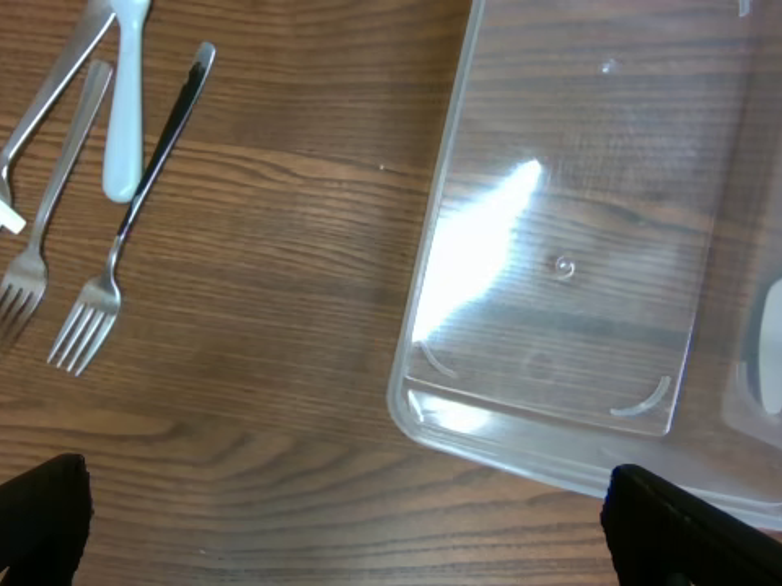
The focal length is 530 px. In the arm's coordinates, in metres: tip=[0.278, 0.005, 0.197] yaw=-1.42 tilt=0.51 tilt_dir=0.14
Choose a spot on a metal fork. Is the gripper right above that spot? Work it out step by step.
Metal fork: at (96, 306)
Going straight down, the gripper lands at: (345, 372)
Error right in the picture ≈ -0.142 m
Error up in the picture ≈ 0.035 m
Picture right, in the arm's axes = (cos(yaw), sin(yaw)) = (cos(-1.42), sin(-1.42)) = (0.150, -0.989)
Picture up, in the arm's axes = (-sin(yaw), cos(yaw)) = (0.989, 0.150)
Move = error right × picture right + error up × picture up = -0.142 × (0.150, -0.989) + 0.035 × (0.989, 0.150) = (0.013, 0.146) m
Target = tip + move = (0.278, 0.005) + (0.013, 0.146) = (0.291, 0.151) m
Distance to move = √(0.013² + 0.146²) = 0.147 m
Lined up (within 0.02 m)? 0.147 ≥ 0.02, so no
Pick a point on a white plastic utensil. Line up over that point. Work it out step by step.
White plastic utensil: at (123, 161)
Going straight down, the gripper lands at: (345, 372)
Error right in the picture ≈ -0.128 m
Error up in the picture ≈ 0.118 m
Picture right, in the arm's axes = (cos(yaw), sin(yaw)) = (cos(-1.42), sin(-1.42)) = (0.150, -0.989)
Picture up, in the arm's axes = (-sin(yaw), cos(yaw)) = (0.989, 0.150)
Move = error right × picture right + error up × picture up = -0.128 × (0.150, -0.989) + 0.118 × (0.989, 0.150) = (0.098, 0.144) m
Target = tip + move = (0.278, 0.005) + (0.098, 0.144) = (0.376, 0.149) m
Distance to move = √(0.098² + 0.144²) = 0.174 m
Lined up before moving (within 0.02 m)? 0.174 ≥ 0.02, so no
